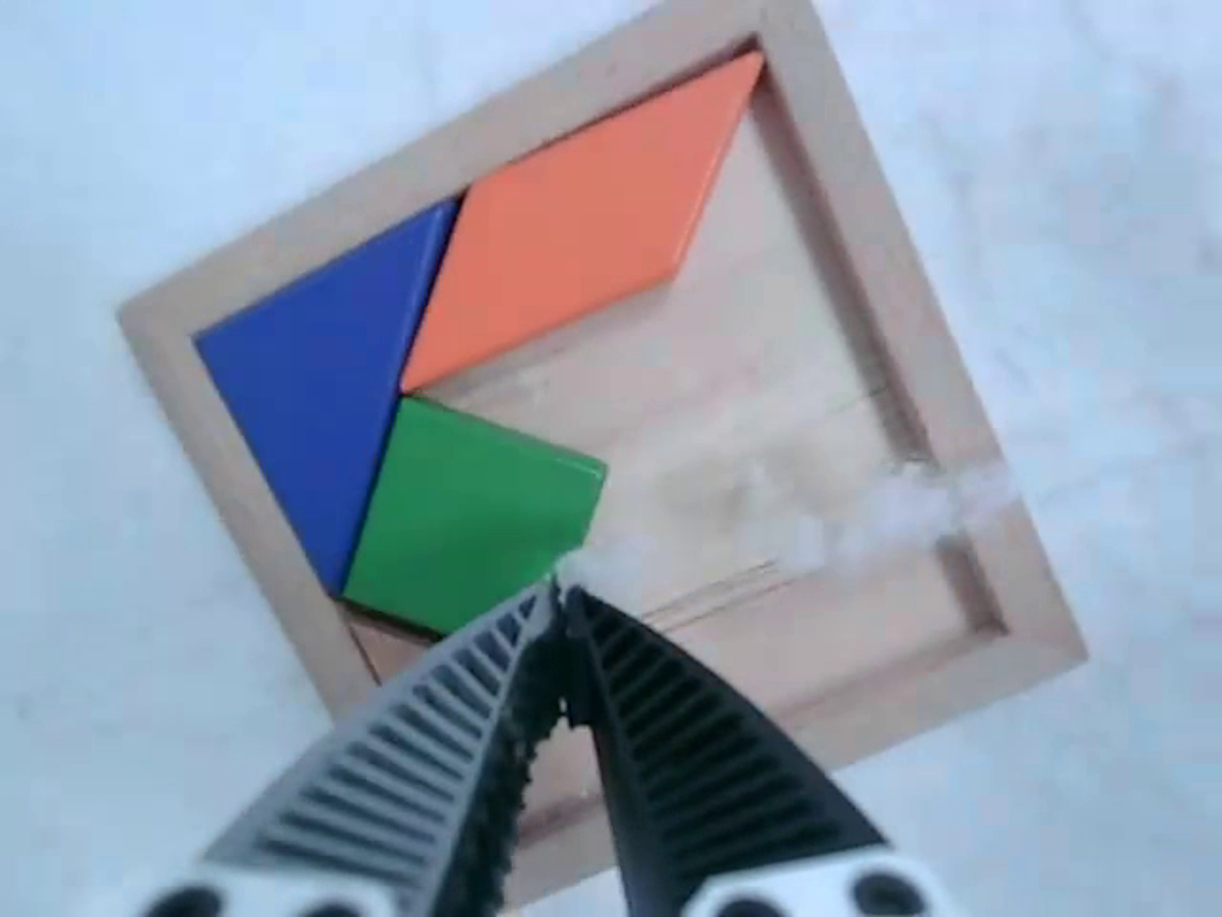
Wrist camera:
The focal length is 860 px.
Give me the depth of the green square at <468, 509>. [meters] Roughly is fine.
The camera is separated from the green square at <468, 509> by 0.15 meters.
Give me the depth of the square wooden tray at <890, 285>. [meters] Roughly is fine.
The camera is separated from the square wooden tray at <890, 285> by 0.14 meters.
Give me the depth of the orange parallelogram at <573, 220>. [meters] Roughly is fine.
The camera is separated from the orange parallelogram at <573, 220> by 0.14 meters.
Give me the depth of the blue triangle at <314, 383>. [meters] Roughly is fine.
The camera is separated from the blue triangle at <314, 383> by 0.15 meters.
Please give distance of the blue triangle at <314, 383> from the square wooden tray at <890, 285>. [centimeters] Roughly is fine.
Measured point to point, the blue triangle at <314, 383> and the square wooden tray at <890, 285> are 10 centimeters apart.
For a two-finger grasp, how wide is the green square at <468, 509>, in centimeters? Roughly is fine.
The real width of the green square at <468, 509> is roughly 3 centimeters.
